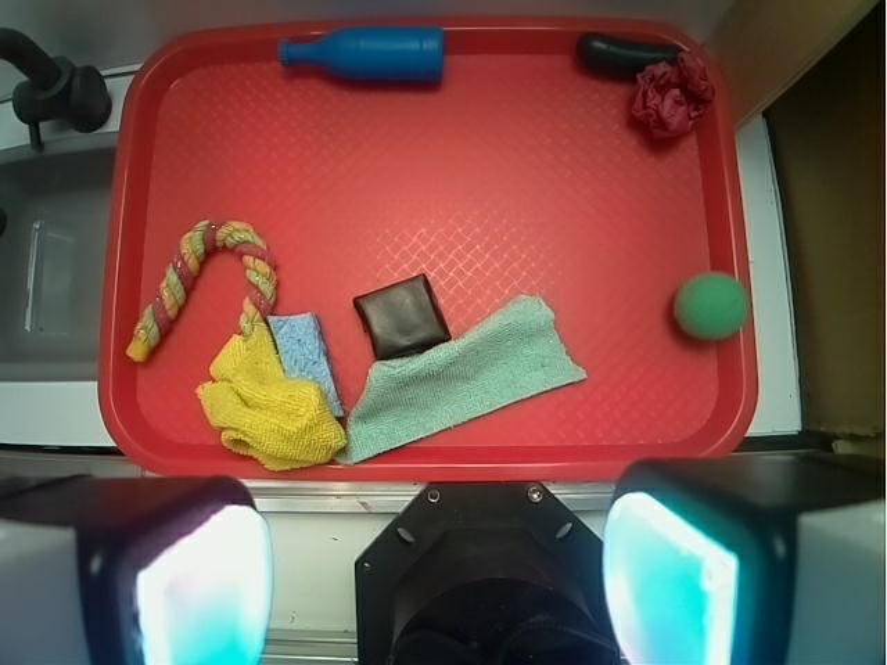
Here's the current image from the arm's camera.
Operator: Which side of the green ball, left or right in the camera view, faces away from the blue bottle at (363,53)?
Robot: right
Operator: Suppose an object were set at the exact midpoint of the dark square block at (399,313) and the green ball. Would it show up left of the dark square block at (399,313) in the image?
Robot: no
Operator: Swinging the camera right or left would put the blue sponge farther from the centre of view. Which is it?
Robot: right
